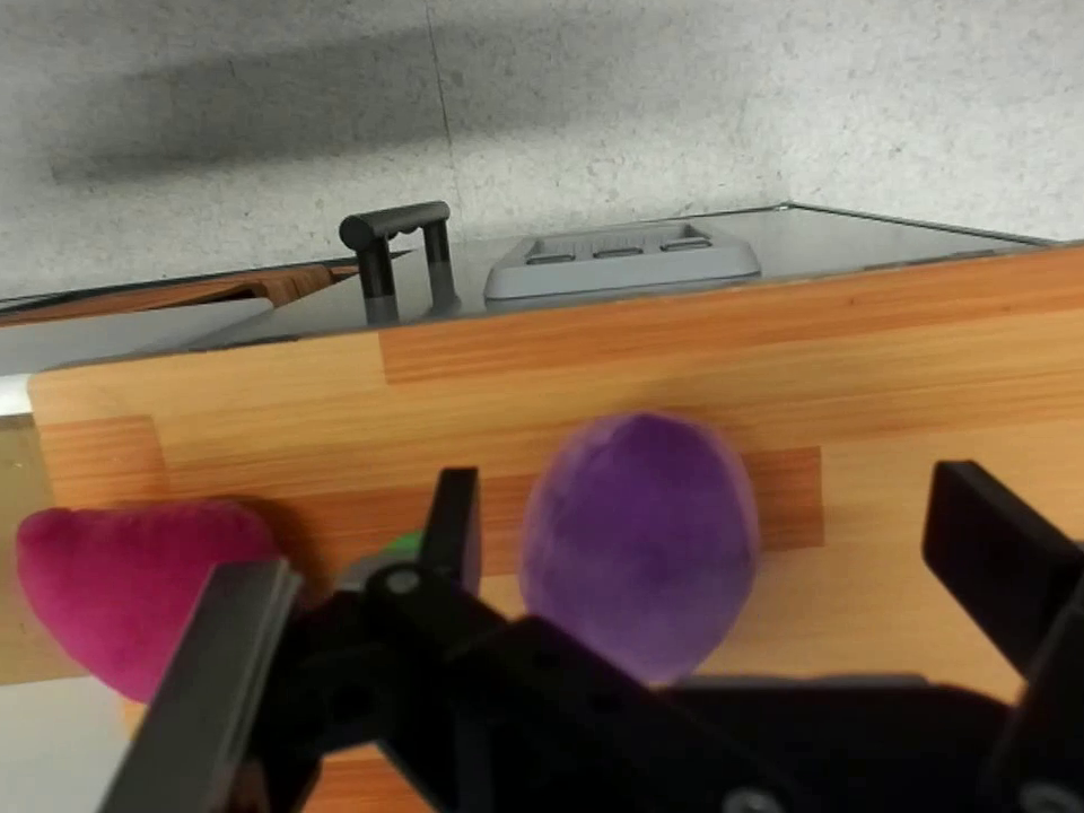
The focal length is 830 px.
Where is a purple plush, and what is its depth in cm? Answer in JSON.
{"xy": [641, 521], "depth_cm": 20.2}
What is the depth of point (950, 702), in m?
0.094
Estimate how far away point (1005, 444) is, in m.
0.233
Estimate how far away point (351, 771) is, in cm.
27.3
